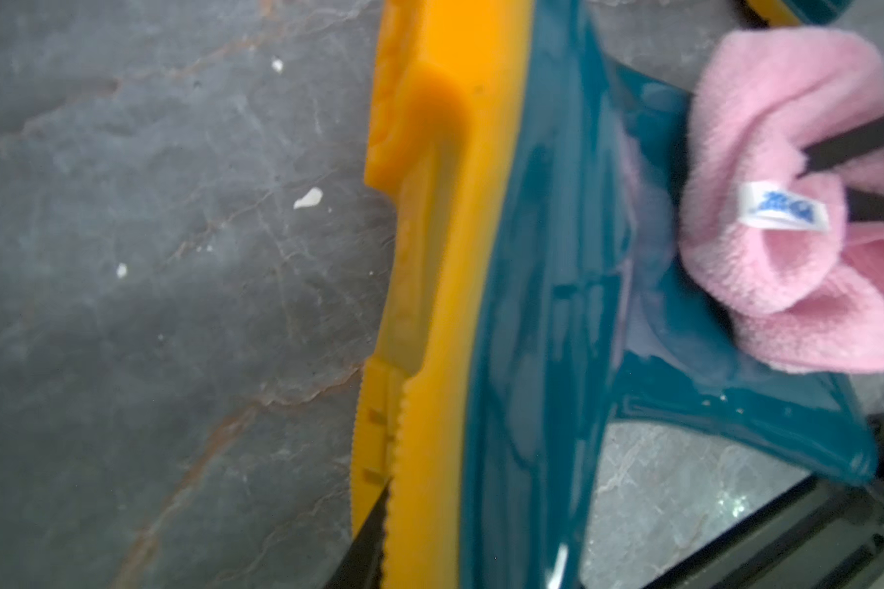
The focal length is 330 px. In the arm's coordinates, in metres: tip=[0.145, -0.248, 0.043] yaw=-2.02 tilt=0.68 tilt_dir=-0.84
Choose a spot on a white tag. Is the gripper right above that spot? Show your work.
White tag: at (774, 207)
Where the gripper would land: (428, 449)
Gap right in the picture ≈ 0.118 m
Gap up in the picture ≈ 0.085 m
Picture right, in the arm's axes = (cos(yaw), sin(yaw)) = (cos(-2.02), sin(-2.02)) = (-0.434, -0.901)
Picture up, in the arm's axes = (-sin(yaw), cos(yaw)) = (0.901, -0.434)
Move = gap right × picture right + gap up × picture up = 0.118 × (-0.434, -0.901) + 0.085 × (0.901, -0.434) = (0.025, -0.143) m
New position = tip + move = (0.145, -0.248) + (0.025, -0.143) = (0.170, -0.391) m
Distance to move = √(0.025² + (-0.143)²) = 0.145 m
Lined up (within 0.02 m)? 0.145 ≥ 0.02, so no
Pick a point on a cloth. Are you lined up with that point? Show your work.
Cloth: at (823, 297)
Where the gripper would land: (428, 449)
Gap right in the picture ≈ 0.143 m
Gap up in the picture ≈ 0.054 m
Picture right, in the arm's axes = (cos(yaw), sin(yaw)) = (cos(-2.02), sin(-2.02)) = (-0.434, -0.901)
Picture up, in the arm's axes = (-sin(yaw), cos(yaw)) = (0.901, -0.434)
Move = gap right × picture right + gap up × picture up = 0.143 × (-0.434, -0.901) + 0.054 × (0.901, -0.434) = (-0.013, -0.152) m
New position = tip + move = (0.145, -0.248) + (-0.013, -0.152) = (0.132, -0.400) m
Distance to move = √((-0.013)² + (-0.152)²) = 0.153 m
Lined up (within 0.02 m)? 0.153 ≥ 0.02, so no
